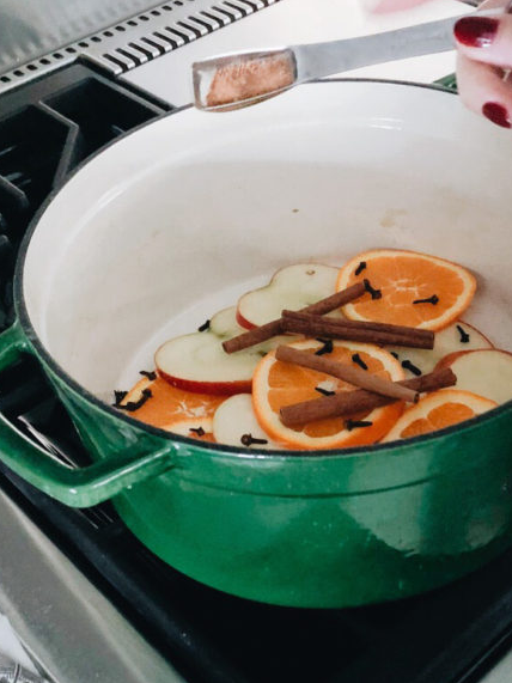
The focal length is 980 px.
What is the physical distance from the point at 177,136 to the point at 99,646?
328 millimetres

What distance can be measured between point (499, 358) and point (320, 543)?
224 mm

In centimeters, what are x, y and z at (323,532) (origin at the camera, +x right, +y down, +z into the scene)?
(3, 9, 44)

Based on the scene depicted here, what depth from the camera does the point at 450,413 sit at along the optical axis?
1.86 feet

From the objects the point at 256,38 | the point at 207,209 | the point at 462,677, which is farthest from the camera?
the point at 256,38

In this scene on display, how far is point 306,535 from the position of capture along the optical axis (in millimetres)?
446

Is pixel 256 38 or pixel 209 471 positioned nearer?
pixel 209 471

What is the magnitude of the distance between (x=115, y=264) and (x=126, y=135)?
0.08 meters

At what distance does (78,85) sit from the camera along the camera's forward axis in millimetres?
880

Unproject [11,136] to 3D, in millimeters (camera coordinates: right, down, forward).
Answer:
(-205, -172, 860)

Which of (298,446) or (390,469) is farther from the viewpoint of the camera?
(298,446)

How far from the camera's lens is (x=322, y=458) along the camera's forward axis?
401mm

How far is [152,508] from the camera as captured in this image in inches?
19.0

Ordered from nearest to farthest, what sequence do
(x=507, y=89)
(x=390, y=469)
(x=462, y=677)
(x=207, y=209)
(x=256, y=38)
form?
(x=390, y=469)
(x=462, y=677)
(x=507, y=89)
(x=207, y=209)
(x=256, y=38)

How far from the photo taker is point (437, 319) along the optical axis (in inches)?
26.2

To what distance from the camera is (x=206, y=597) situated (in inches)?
21.0

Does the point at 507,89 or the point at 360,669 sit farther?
the point at 507,89

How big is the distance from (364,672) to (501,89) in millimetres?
351

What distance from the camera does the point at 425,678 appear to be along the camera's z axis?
470 mm

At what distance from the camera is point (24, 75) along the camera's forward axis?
92cm

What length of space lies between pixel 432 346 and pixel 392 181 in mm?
126

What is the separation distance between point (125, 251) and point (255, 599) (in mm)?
264

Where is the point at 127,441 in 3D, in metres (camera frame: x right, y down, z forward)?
(-0.06, 0.04, 0.44)
